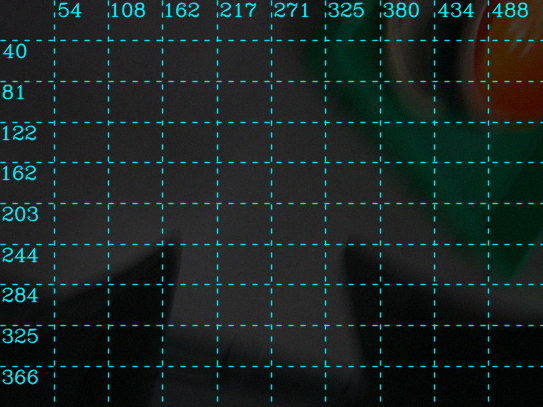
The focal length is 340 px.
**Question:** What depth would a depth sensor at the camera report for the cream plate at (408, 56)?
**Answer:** 275 mm

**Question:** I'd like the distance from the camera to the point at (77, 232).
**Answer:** 224 mm

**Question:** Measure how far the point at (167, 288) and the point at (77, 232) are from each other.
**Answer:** 127 mm

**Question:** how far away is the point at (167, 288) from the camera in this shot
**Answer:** 132 mm

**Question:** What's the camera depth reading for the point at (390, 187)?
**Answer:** 347 mm

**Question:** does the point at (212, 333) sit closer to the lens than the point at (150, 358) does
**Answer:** no

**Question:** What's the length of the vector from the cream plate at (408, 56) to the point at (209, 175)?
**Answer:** 186 mm

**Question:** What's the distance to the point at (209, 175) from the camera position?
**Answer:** 255 mm

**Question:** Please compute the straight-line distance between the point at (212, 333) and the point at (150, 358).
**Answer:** 195 mm

